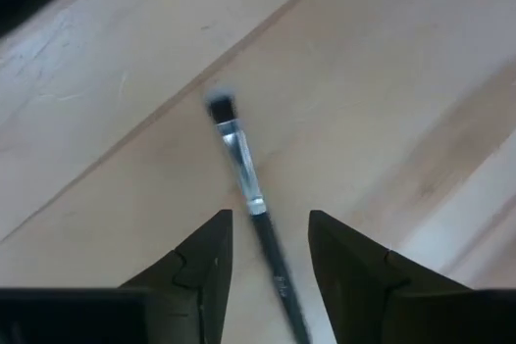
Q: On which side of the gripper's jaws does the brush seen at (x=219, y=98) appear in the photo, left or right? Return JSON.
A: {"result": "left"}
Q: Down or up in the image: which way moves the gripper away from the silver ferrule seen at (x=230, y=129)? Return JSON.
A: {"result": "down"}
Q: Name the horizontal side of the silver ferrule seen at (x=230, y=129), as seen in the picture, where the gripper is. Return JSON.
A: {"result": "right"}
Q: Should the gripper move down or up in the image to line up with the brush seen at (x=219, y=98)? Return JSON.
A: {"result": "up"}
